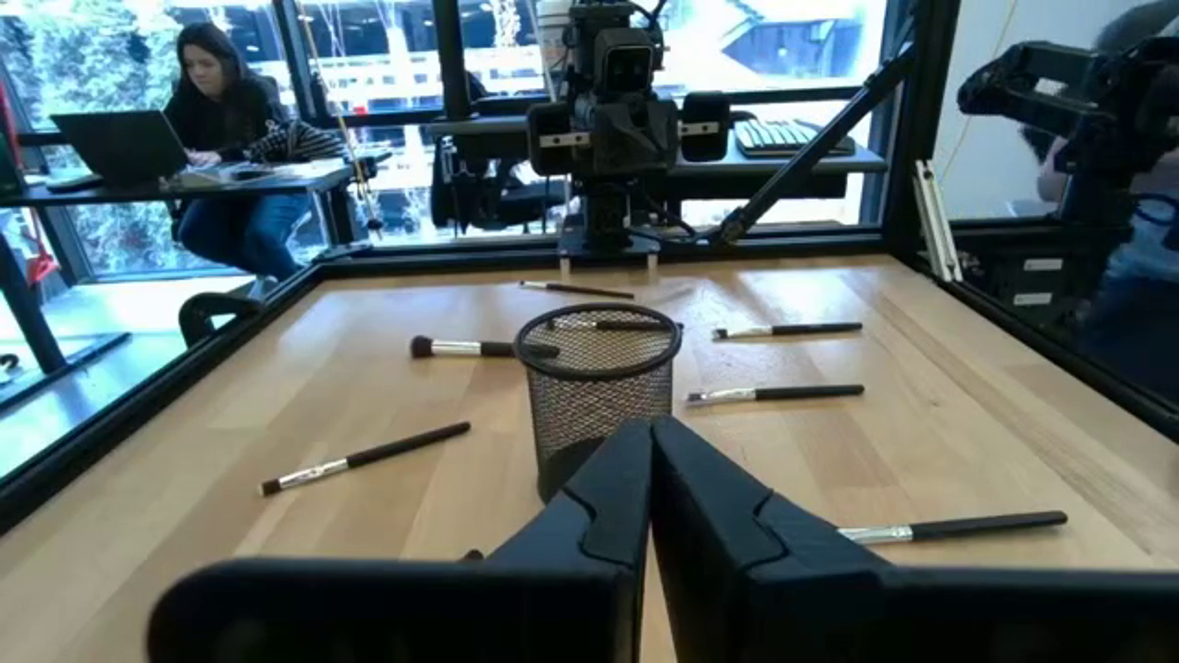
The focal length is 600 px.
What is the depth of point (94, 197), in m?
1.988
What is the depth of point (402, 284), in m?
0.740
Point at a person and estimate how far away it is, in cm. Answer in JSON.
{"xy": [221, 120], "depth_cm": 262.2}
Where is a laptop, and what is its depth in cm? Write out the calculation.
Position in the image: (115, 144)
Opposite edges: (74, 149), (183, 149)
Apparent size = 183 - 74 = 109 px
True size ≈ 37.0 cm
Distance = focal length * true size / apparent size = 600 * 37.0 / 109 = 203.7 cm
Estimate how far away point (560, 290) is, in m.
0.691
